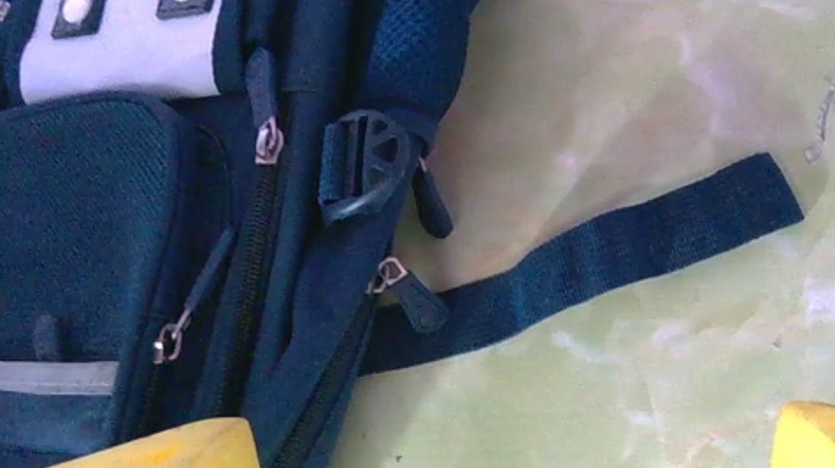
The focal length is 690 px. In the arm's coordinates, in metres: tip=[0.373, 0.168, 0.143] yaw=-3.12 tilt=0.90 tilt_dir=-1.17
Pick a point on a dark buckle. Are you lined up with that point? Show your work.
Dark buckle: at (369, 163)
Going straight down, the gripper lands at: (699, 442)
Offset right in the picture ~ -0.074 m
Offset up in the picture ~ 0.080 m
Picture right, in the arm's axes = (cos(yaw), sin(yaw)) = (cos(-3.12), sin(-3.12)) = (-1.000, -0.022)
Picture up, in the arm's axes = (-sin(yaw), cos(yaw)) = (0.022, -1.000)
Move = offset right * picture right + offset up * picture up = -0.074 * (-1.000, -0.022) + 0.080 * (0.022, -1.000) = (0.076, -0.078) m
New position = tip + move = (0.373, 0.168) + (0.076, -0.078) = (0.449, 0.090) m
Distance to move = sqrt(0.076**2 + (-0.078)**2) = 0.109 m
Lined up (within 0.02 m)? 0.109 >= 0.02, so no
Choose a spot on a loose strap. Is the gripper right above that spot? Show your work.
Loose strap: at (635, 248)
Going straight down, the gripper lands at: (699, 442)
Offset right in the picture ~ -0.012 m
Offset up in the picture ~ 0.059 m
Picture right, in the arm's axes = (cos(yaw), sin(yaw)) = (cos(-3.12), sin(-3.12)) = (-1.000, -0.022)
Picture up, in the arm's axes = (-sin(yaw), cos(yaw)) = (0.022, -1.000)
Move = offset right * picture right + offset up * picture up = -0.012 * (-1.000, -0.022) + 0.059 * (0.022, -1.000) = (0.013, -0.059) m
New position = tip + move = (0.373, 0.168) + (0.013, -0.059) = (0.386, 0.109) m
Distance to move = sqrt(0.013**2 + (-0.059)**2) = 0.060 m
Lined up (within 0.02 m)? 0.060 >= 0.02, so no
